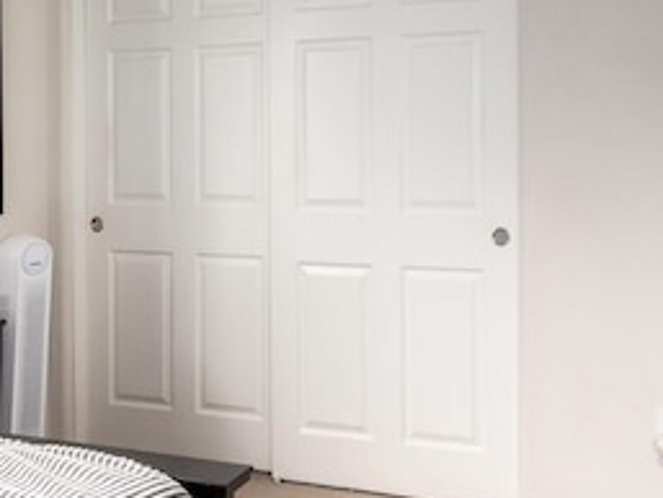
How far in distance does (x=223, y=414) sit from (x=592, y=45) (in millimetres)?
1970

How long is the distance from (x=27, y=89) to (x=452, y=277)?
182cm

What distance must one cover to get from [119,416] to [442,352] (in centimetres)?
141

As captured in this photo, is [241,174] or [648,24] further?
[241,174]

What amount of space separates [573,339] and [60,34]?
7.65 feet

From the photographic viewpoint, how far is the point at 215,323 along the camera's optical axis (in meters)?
3.47

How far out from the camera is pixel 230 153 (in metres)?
3.36

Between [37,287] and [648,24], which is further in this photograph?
[37,287]

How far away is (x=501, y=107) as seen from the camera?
2819 mm

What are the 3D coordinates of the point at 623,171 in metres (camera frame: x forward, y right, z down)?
(2.62, 0.92, -0.24)

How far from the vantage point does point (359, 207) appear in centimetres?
312

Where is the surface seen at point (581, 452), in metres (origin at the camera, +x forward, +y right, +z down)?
(2.77, 0.81, 0.65)

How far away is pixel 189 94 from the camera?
134 inches

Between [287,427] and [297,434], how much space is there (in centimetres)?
5

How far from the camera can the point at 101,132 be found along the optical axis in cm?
359

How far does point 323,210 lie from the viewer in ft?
10.5

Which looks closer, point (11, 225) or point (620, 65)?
point (620, 65)

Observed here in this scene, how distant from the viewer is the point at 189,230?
3477 millimetres

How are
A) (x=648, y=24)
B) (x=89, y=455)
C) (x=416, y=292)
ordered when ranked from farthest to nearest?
(x=416, y=292), (x=648, y=24), (x=89, y=455)

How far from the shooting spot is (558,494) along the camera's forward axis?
282 cm

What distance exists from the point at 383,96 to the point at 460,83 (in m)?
0.29

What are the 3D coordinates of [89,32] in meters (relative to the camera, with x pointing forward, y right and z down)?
(3.56, -0.96, -0.88)

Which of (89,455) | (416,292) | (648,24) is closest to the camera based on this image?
(89,455)
